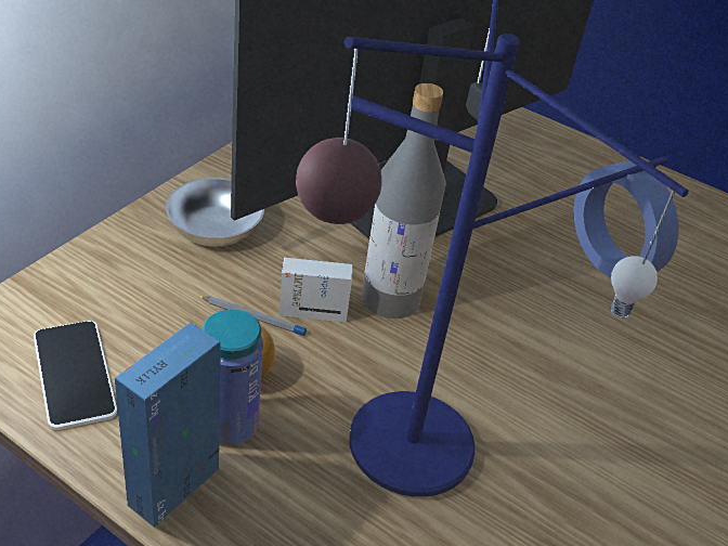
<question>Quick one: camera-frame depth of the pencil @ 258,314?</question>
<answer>109.0 cm</answer>
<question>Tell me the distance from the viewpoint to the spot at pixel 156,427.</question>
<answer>78.0 cm</answer>
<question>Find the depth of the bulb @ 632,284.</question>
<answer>60.3 cm</answer>
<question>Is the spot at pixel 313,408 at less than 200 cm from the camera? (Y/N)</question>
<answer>Y</answer>
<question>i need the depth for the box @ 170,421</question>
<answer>79.6 cm</answer>
